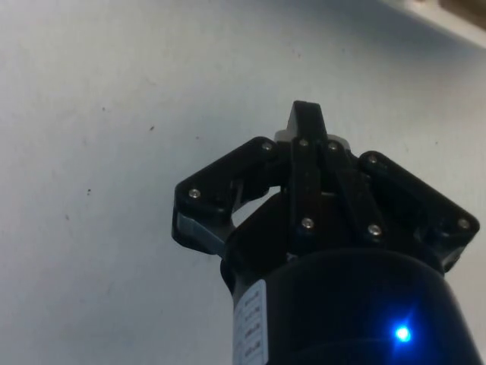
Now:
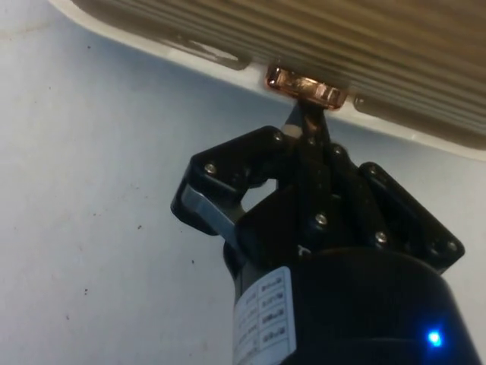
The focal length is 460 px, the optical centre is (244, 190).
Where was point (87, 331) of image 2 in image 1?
[88, 234]
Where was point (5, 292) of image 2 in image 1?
[1, 185]
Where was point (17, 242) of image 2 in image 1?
[15, 132]
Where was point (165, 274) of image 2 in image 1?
[176, 182]
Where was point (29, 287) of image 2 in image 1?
[28, 183]
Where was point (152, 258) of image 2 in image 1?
[163, 164]
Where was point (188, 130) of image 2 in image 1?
[216, 22]
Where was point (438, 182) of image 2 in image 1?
[474, 110]
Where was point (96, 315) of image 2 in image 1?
[98, 218]
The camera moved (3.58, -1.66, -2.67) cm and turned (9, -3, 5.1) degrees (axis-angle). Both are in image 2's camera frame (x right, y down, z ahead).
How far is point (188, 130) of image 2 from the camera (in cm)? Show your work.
Same point in image 1: (216, 22)
Lens distortion: small
Without the rotation = (216, 22) rotated by (-9, 3, -5.1) degrees = (230, 102)
Shift in x = 230 − 188 = 42 px
Pixels from centre = 230 − 244 = -14 px
Depth = (focal length × move right − pixels from centre × move ahead) / shift = (460 × 3.58 − (-14) × (-2.67)) / 42 = (1646.8 − 37.38) / 42 = 1609.42 / 42 = 38.3 cm
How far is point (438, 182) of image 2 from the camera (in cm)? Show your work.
Same point in image 1: (474, 110)
Lens distortion: small
Without the rotation = (474, 110) rotated by (-9, 3, -5.1) degrees = (495, 161)
Shift in x = 495 − 438 = 57 px
Pixels from centre = 495 − 244 = 251 px
Depth = (focal length × move right − pixels from centre × move ahead) / shift = (460 × 3.58 − 251 × (-2.67)) / 57 = (1646.8 − (-670.17)) / 57 = 2316.97 / 57 = 40.6 cm
